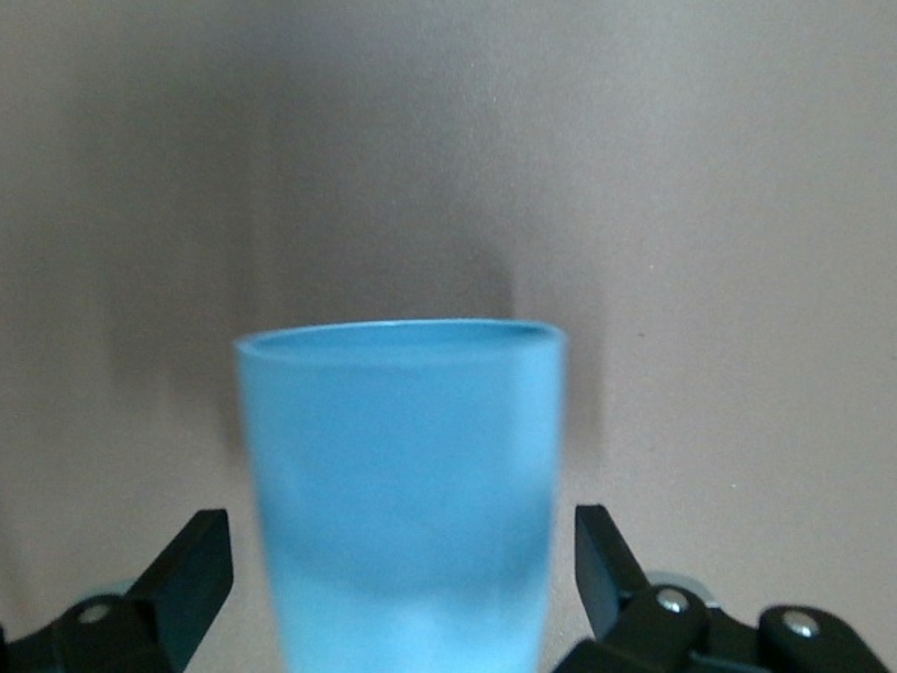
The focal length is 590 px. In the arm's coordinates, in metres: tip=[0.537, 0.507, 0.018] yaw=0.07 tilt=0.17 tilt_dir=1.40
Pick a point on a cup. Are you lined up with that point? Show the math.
Cup: at (402, 476)
Going straight down, the gripper lands at: (404, 525)
Error right in the image ≈ 0.000 m
Error up in the image ≈ 0.019 m
Image right, in the arm's axes = (cos(yaw), sin(yaw)) = (cos(0.07), sin(0.07)) = (0.998, 0.070)
Image up, in the arm's axes = (-sin(yaw), cos(yaw)) = (-0.070, 0.998)
Move = error right × image right + error up × image up = 0.000 × (0.998, 0.070) + 0.019 × (-0.070, 0.998) = (-0.001, 0.019) m
New position = tip + move = (0.537, 0.507) + (-0.001, 0.019) = (0.536, 0.526) m
Length of the move = √((-0.001)² + 0.019²) = 0.019 m
Lined up (within 0.02 m)? 0.019 < 0.02, so yes
